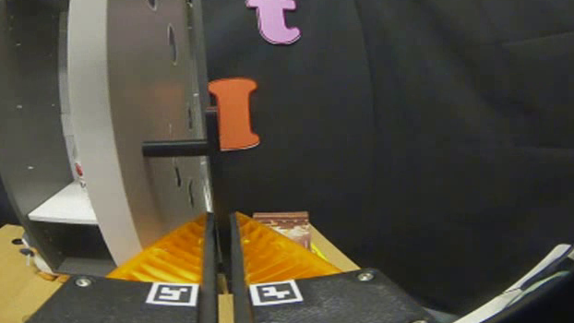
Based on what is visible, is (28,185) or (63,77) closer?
(28,185)

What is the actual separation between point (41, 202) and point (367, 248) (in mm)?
1175

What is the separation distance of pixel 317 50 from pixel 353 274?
103.9 centimetres

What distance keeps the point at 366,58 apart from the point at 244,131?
0.58 m

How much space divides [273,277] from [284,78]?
95.4cm

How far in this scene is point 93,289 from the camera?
0.205ft

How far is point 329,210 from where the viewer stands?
110.9cm

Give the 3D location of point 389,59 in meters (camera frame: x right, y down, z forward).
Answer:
(0.411, -0.407, 1.008)

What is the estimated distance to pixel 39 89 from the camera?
465 millimetres

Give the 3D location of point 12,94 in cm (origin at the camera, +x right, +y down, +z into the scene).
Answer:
(-51.1, -11.6, 35.8)

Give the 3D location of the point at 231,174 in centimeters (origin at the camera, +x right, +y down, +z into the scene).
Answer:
(-18.7, 5.4, 98.6)

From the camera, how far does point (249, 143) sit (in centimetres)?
97.5

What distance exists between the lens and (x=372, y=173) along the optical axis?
1129 mm

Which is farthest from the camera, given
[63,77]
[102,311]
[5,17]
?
[63,77]

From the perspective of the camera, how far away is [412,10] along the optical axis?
2.873 ft

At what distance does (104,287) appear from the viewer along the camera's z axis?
0.213 feet

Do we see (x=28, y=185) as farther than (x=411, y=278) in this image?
No

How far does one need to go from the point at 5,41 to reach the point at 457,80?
1210 mm

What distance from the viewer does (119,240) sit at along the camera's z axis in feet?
0.31

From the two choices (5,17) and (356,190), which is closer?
(5,17)

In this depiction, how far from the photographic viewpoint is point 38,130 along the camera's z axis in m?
0.47

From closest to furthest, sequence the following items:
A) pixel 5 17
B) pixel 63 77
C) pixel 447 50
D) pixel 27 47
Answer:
pixel 5 17 < pixel 27 47 < pixel 63 77 < pixel 447 50

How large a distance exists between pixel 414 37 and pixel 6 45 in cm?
119.0
